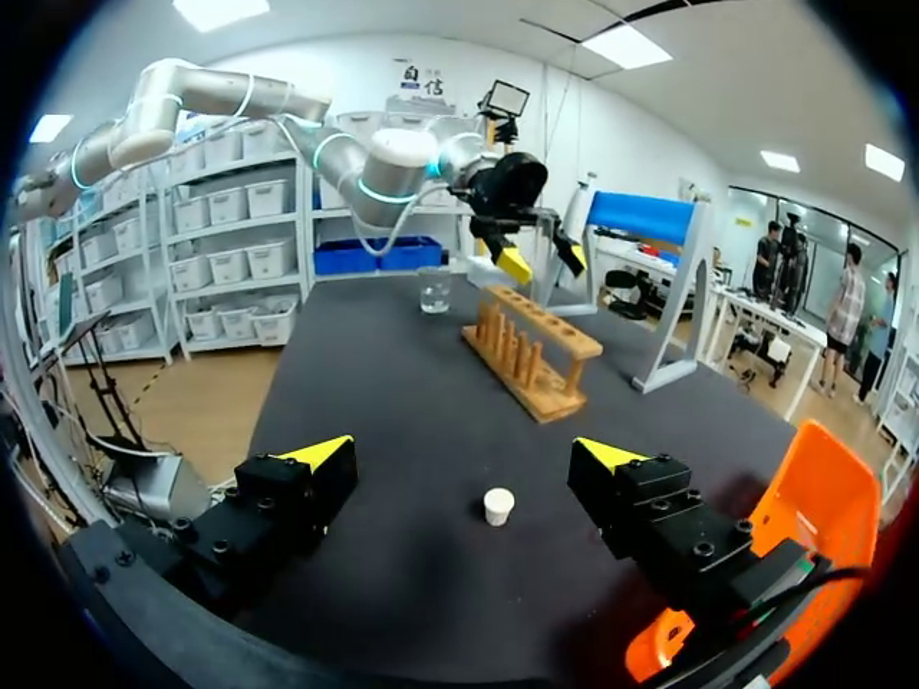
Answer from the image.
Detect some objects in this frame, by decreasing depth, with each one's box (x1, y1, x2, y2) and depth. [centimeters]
1. blue plastic bin: [381, 237, 442, 271]; 186.9 cm
2. white storage bin: [218, 306, 256, 340]; 169.8 cm
3. white storage bin: [251, 299, 297, 346]; 169.3 cm
4. white storage bin: [246, 238, 296, 278]; 165.8 cm
5. white storage bin: [208, 248, 250, 284]; 155.9 cm
6. white storage bin: [246, 179, 290, 218]; 149.3 cm
7. white storage bin: [207, 188, 247, 225]; 141.6 cm
8. white storage bin: [241, 121, 290, 159]; 129.0 cm
9. wooden test tube rack: [462, 287, 603, 423]; 33.4 cm
10. white rubber stopper: [484, 488, 516, 527]; 19.0 cm

